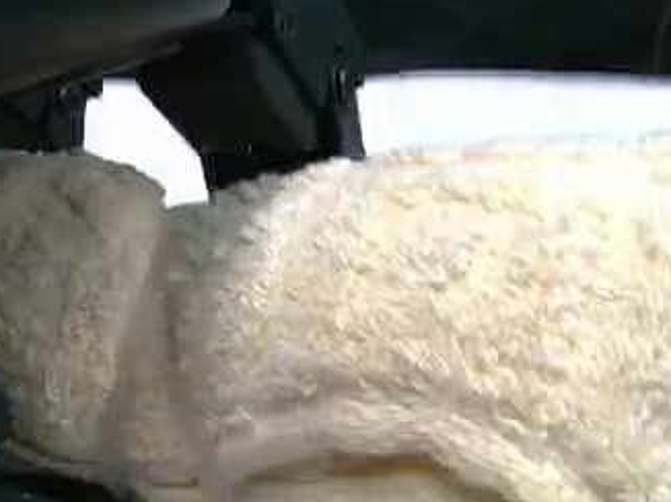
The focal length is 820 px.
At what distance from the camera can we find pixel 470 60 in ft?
2.32

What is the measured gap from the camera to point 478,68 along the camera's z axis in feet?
2.33

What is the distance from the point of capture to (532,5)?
69.1cm

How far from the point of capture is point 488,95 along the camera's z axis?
43.8 centimetres

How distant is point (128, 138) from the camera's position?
14.45 inches
